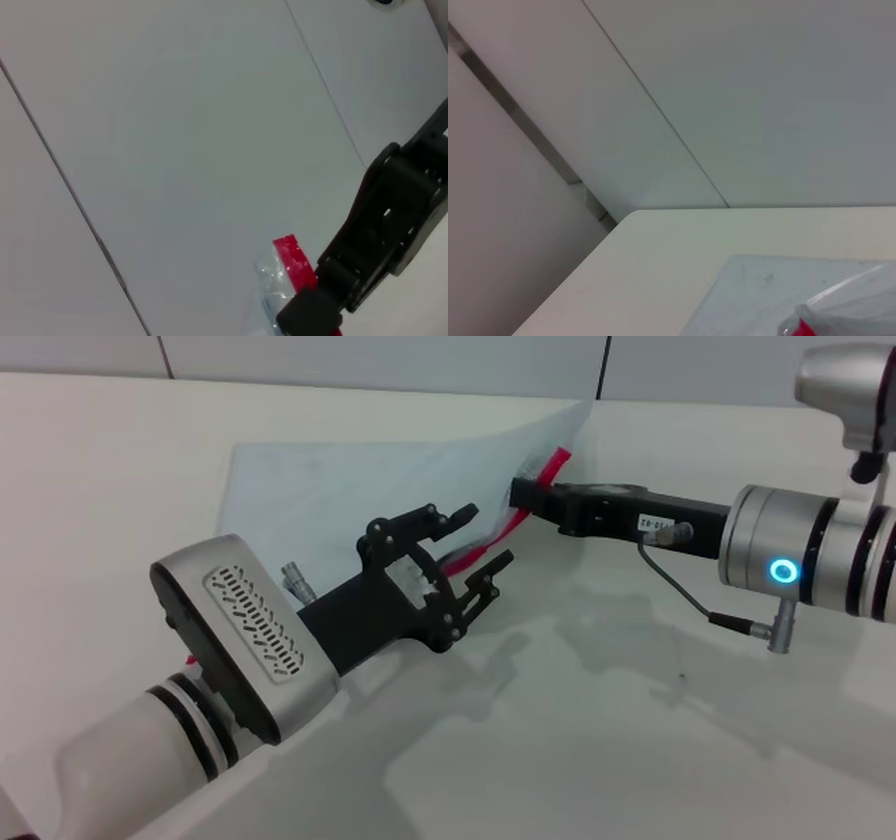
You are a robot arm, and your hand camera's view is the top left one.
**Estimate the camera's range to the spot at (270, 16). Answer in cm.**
62.2

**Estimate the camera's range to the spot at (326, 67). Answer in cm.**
69.1

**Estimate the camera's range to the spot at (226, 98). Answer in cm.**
54.5

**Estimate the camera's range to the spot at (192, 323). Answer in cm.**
46.4

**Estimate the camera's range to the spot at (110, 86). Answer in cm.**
44.3

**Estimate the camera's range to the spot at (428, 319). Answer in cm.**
53.7

